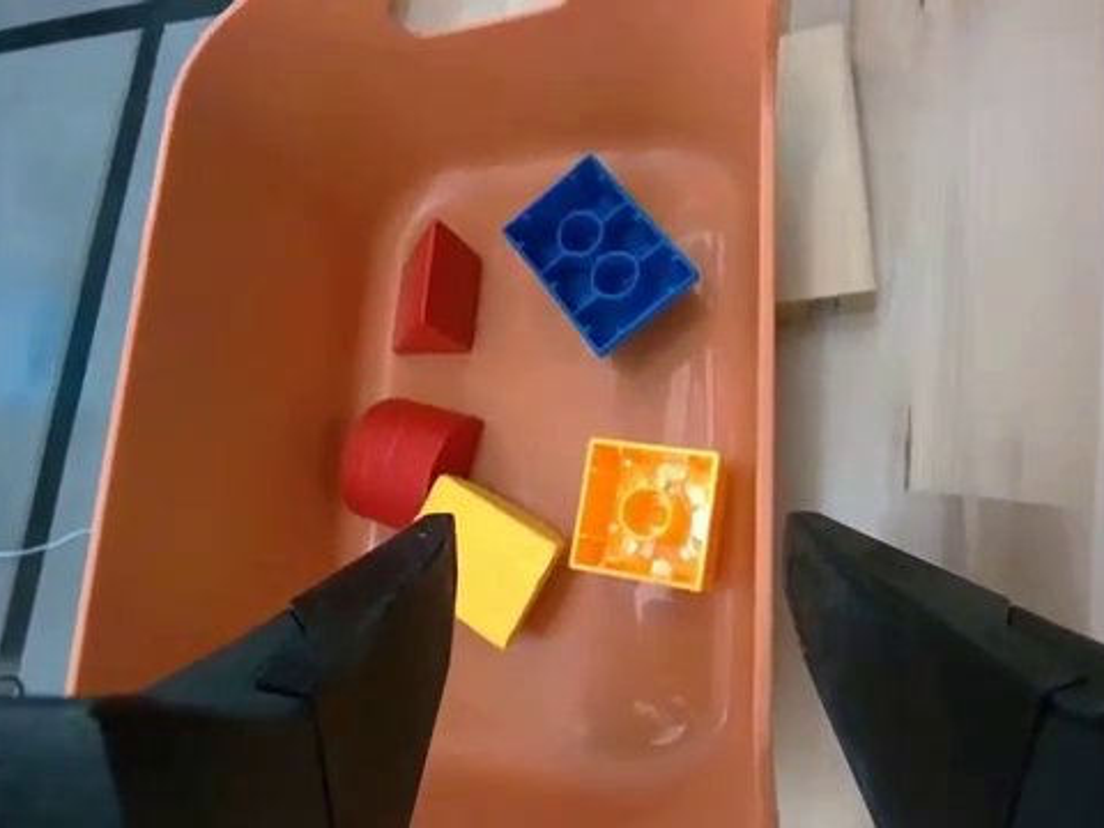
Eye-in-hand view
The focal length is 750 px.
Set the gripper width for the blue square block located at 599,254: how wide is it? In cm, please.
About 3.2 centimetres.

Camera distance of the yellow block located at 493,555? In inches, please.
Depth: 7.3 inches.

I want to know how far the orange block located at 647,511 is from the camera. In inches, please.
Roughly 6.9 inches.

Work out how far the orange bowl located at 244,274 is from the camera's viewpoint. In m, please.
It's 0.198 metres away.

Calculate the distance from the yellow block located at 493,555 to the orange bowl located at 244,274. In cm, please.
The distance is about 9.9 centimetres.

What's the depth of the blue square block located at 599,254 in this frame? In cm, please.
The camera is 19.5 centimetres from the blue square block located at 599,254.

